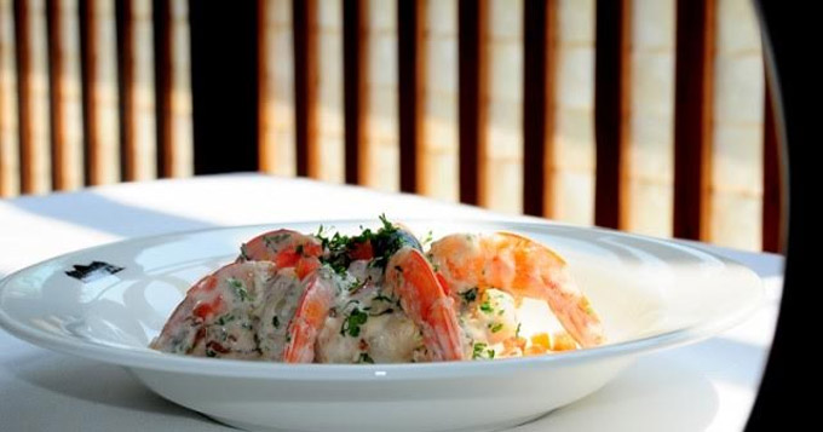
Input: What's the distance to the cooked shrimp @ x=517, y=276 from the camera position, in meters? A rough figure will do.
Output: 0.79 m
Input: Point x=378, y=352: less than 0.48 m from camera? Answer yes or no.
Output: no
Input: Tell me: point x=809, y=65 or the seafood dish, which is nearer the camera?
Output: point x=809, y=65
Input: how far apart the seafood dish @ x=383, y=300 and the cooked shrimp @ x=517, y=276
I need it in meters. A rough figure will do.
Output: 0.08 m
